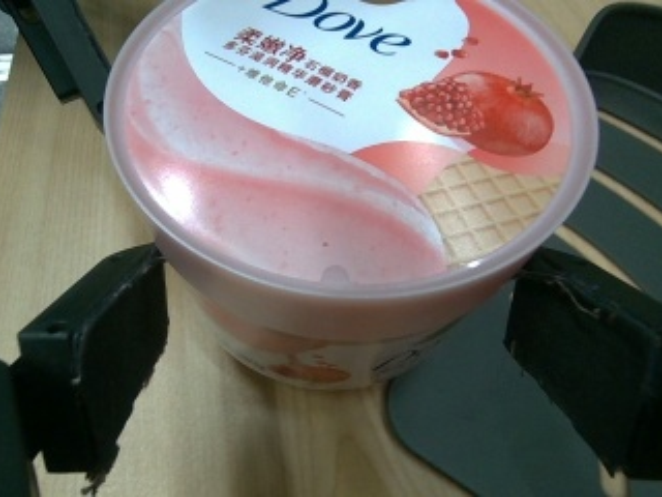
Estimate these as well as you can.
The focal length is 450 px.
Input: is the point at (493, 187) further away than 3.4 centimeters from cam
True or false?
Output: True
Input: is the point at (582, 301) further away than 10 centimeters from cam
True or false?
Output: False
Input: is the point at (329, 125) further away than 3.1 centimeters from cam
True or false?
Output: True
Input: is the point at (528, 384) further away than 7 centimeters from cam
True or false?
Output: True
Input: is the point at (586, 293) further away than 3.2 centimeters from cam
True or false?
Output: True
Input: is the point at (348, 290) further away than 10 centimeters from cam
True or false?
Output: False
